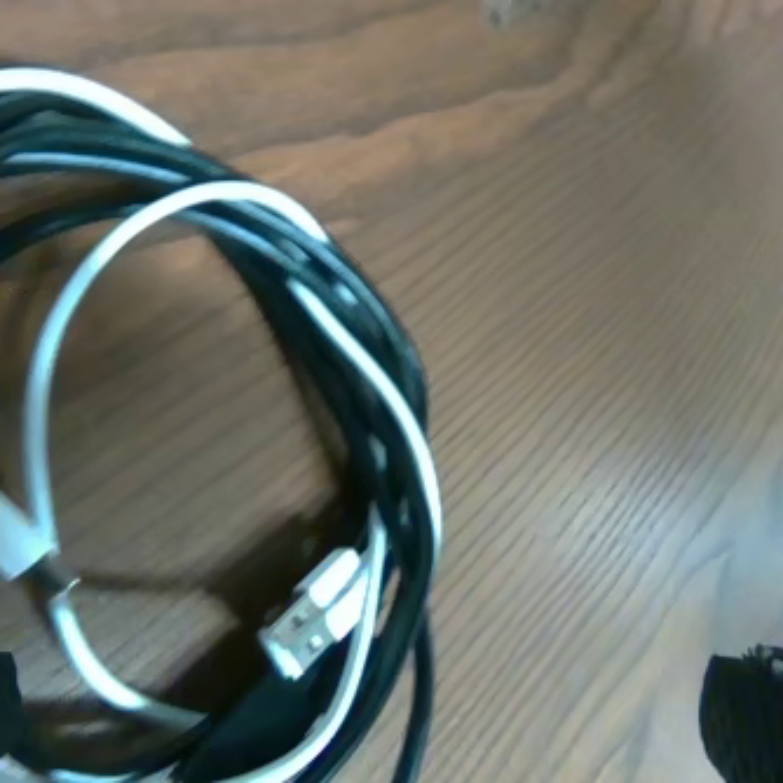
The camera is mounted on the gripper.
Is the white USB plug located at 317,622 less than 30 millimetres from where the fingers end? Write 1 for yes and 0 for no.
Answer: 0
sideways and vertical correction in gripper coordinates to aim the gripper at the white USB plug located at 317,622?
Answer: left by 9 millimetres, down by 28 millimetres
